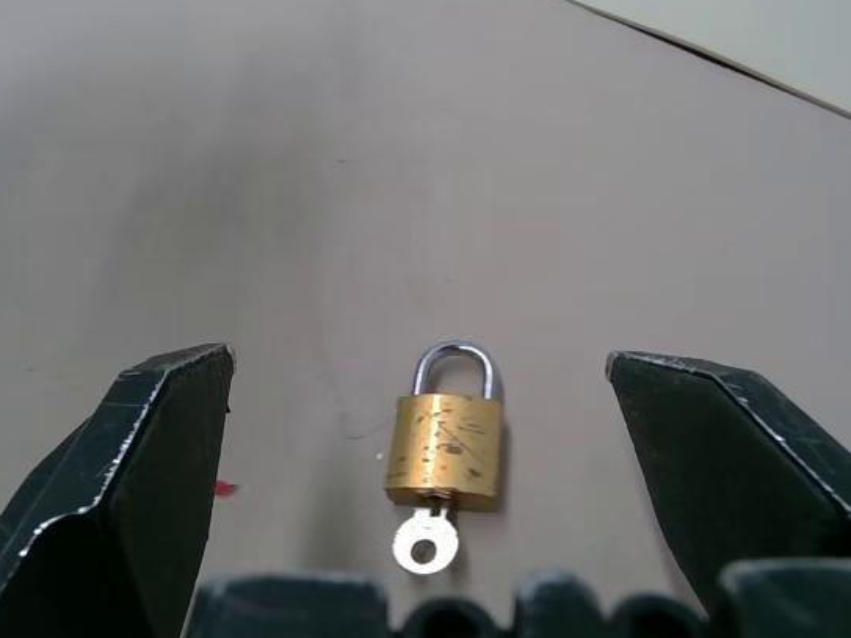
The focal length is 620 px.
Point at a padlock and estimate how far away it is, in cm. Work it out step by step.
Pixel: (449, 435)
Opposite edges: (390, 454), (498, 459)
Apparent size = sqrt((498 - 390)^2 + (459 - 454)^2) = 108 px
Real size: about 2.1 cm
Distance = focal length * real size / apparent size = 620 * 2.1 / 108 = 12.1 cm
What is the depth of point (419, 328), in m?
0.146
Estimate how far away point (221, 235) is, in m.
0.174
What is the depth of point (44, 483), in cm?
6.1
